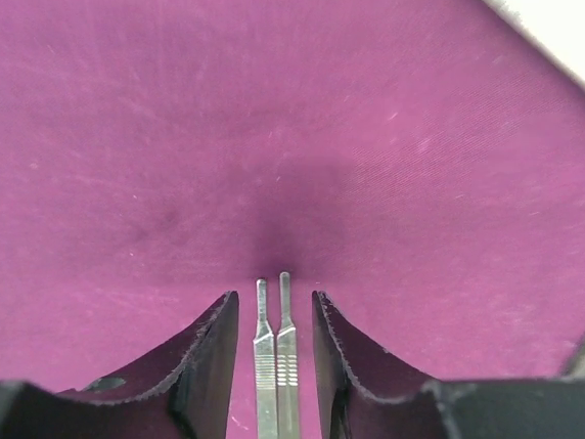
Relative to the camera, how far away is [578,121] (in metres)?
0.14

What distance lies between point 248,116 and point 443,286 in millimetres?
108

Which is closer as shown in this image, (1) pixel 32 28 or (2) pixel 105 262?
(1) pixel 32 28

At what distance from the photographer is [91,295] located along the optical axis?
0.17m

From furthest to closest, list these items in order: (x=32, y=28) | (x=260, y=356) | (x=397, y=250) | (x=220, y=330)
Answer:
(x=260, y=356)
(x=397, y=250)
(x=32, y=28)
(x=220, y=330)

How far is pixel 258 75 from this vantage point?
0.14 meters

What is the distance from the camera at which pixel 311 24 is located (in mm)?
129

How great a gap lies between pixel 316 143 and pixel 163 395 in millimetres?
104

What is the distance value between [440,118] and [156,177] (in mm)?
106

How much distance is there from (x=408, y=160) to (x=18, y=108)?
140mm

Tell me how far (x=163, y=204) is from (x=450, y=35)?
11.8 centimetres

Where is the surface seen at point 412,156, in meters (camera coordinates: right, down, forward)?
(0.044, -0.023, 0.147)

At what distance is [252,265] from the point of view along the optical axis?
0.549 feet

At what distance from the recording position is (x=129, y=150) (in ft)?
0.48

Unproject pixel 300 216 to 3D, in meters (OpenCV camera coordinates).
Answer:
(0.003, -0.001, 0.157)

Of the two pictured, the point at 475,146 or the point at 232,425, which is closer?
the point at 475,146

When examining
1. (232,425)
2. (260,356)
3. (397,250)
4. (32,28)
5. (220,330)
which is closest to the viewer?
(220,330)

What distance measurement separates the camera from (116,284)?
172 mm

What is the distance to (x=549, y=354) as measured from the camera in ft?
0.61

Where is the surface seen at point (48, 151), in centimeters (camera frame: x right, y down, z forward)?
(-9.0, -2.5, 14.8)

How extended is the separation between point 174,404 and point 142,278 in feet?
0.38

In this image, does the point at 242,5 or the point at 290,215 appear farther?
the point at 290,215

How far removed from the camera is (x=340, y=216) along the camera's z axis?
0.16m
